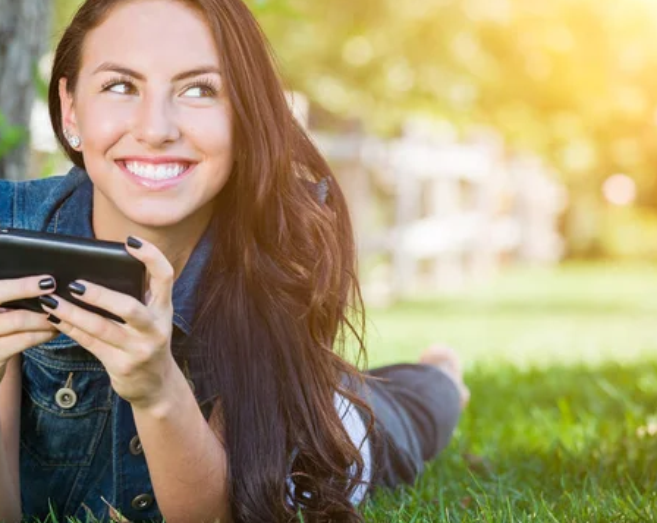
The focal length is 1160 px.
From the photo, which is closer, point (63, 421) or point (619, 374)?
point (63, 421)

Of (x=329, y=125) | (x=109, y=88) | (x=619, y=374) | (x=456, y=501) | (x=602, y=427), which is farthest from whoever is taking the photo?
(x=329, y=125)

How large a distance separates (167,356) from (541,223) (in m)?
19.9

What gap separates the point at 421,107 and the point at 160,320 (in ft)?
30.7

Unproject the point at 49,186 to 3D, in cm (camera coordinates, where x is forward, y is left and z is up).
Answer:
(262, 64, 17)

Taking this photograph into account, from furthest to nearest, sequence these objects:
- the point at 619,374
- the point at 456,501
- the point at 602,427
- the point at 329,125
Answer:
the point at 329,125, the point at 619,374, the point at 602,427, the point at 456,501

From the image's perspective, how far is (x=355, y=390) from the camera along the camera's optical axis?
289 centimetres

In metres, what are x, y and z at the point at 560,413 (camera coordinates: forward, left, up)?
(4.09, -0.81, -0.53)

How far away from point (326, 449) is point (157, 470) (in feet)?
1.44

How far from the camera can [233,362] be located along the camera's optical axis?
96.6 inches

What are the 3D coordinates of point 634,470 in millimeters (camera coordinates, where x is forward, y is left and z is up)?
(3080, -800, -549)

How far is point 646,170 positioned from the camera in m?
28.3

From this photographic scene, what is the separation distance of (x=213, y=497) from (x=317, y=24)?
9.12 meters

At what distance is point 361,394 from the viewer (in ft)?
10.2

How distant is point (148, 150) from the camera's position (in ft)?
7.36

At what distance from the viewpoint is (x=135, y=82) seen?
7.49 feet

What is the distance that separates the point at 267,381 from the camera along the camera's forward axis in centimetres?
245

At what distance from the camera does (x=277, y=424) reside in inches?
96.0

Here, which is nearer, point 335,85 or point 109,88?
point 109,88

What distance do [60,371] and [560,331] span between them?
20.6ft

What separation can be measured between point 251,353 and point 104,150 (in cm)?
53

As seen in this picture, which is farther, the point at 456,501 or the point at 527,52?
the point at 527,52

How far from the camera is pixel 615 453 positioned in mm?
3250
